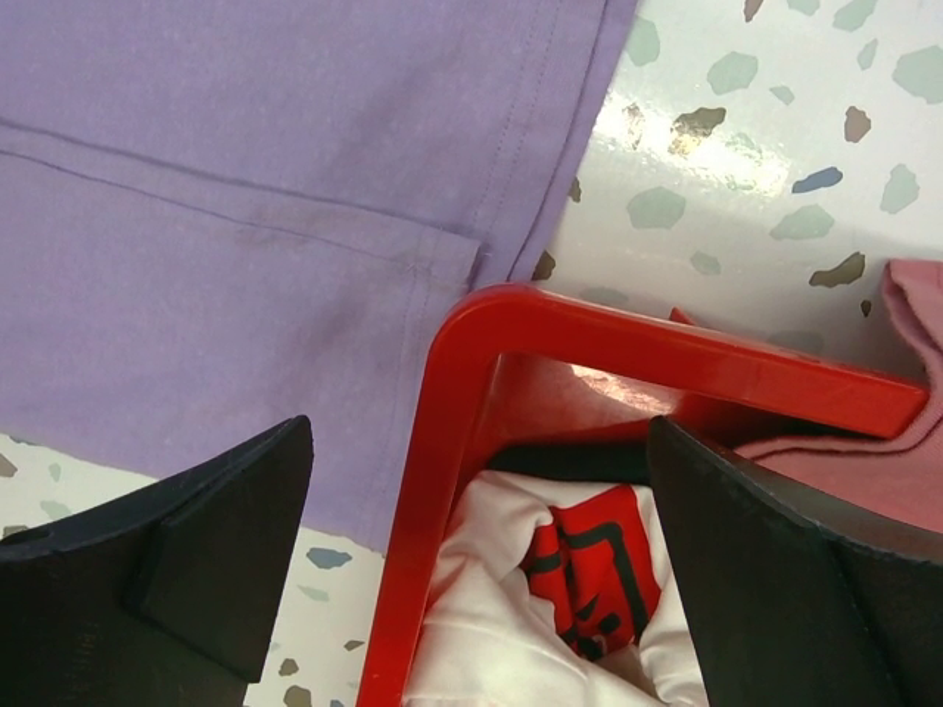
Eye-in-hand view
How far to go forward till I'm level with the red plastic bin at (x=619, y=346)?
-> 0.7 cm
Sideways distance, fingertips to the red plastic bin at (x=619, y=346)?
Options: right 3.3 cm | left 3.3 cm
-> right 3.3 cm
